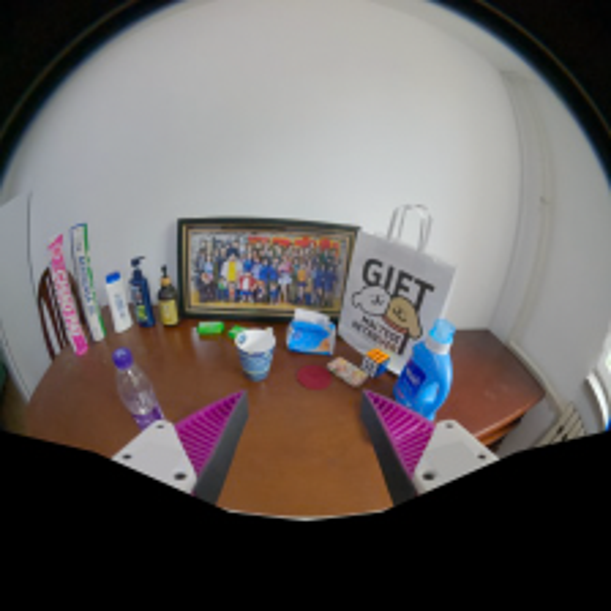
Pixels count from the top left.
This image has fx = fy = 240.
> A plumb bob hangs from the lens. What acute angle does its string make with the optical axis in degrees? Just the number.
63
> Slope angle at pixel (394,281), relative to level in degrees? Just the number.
90
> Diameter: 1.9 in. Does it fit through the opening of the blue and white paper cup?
yes
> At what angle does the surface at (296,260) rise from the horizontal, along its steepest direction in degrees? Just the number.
78
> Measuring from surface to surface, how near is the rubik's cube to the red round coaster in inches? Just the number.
3.6
